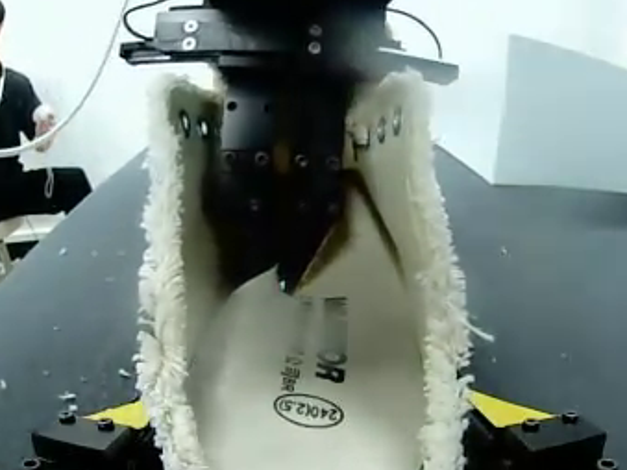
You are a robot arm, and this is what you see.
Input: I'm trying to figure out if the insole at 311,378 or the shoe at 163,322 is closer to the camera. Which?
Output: The shoe.
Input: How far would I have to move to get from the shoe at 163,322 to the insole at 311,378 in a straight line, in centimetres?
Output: Looks like 5 cm.
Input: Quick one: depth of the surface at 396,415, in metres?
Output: Roughly 0.09 m.
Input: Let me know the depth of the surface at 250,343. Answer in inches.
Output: Looks like 5 in.
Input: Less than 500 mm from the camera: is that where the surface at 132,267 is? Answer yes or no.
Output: yes
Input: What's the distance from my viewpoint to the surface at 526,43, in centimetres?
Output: Around 27 cm.
